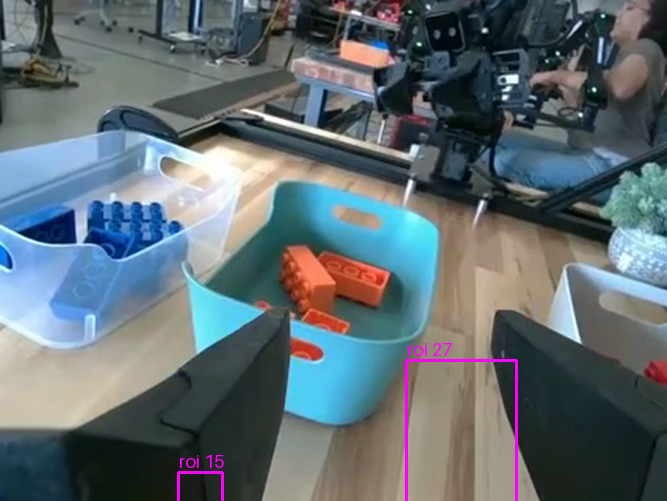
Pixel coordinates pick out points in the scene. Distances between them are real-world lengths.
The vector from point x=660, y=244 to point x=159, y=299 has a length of 53.8 cm.
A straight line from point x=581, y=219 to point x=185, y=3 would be 488.9 cm long.
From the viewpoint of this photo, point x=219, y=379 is 7.3 cm away.
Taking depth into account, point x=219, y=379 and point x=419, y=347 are 33.3 cm apart.
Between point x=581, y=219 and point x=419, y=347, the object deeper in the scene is point x=581, y=219.
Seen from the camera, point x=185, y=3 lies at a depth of 467.6 cm.
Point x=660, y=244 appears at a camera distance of 55.5 cm.
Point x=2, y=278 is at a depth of 30.8 cm.
